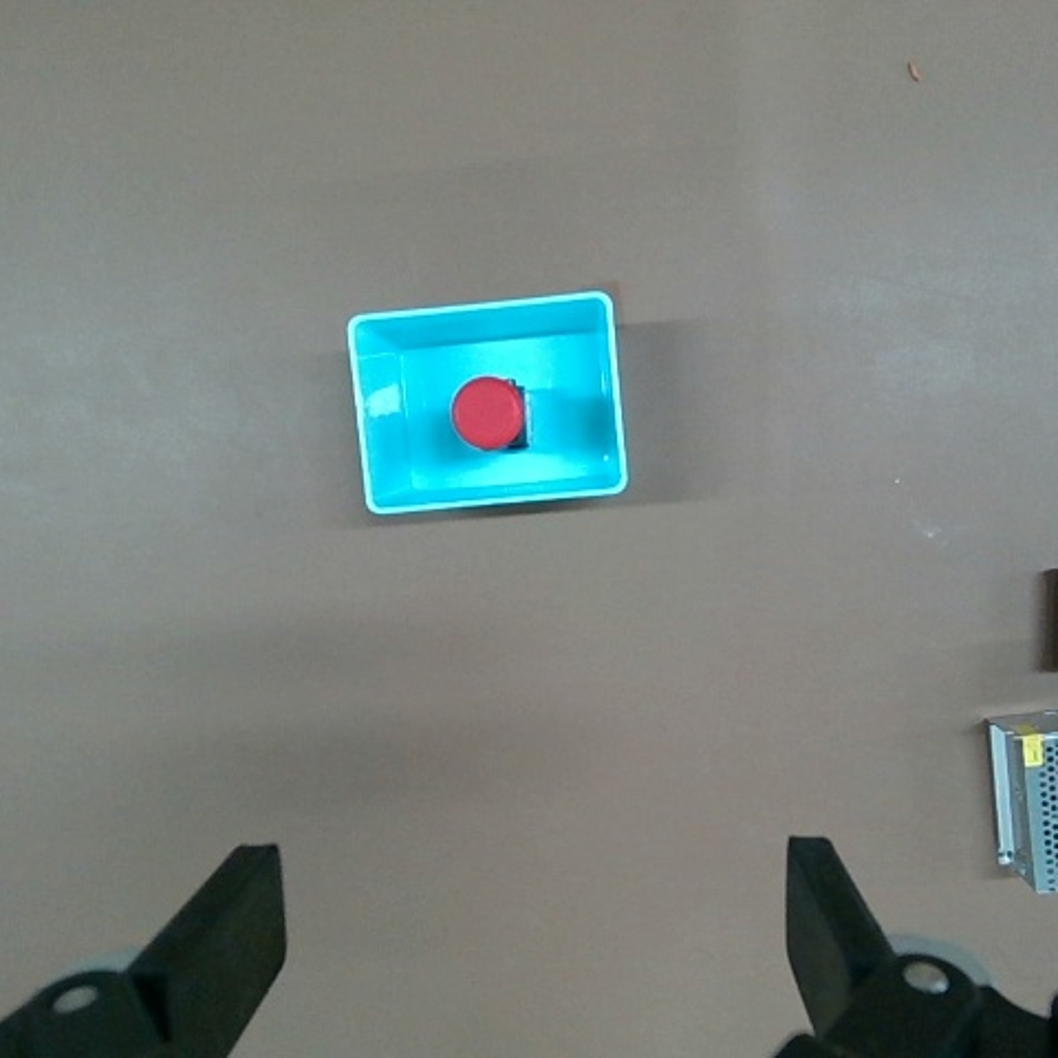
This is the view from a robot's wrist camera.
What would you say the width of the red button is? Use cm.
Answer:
4.1 cm
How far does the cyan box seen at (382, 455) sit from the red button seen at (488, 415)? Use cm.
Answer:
8.0 cm
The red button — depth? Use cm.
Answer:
45.8 cm
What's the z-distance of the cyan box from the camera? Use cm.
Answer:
49.8 cm
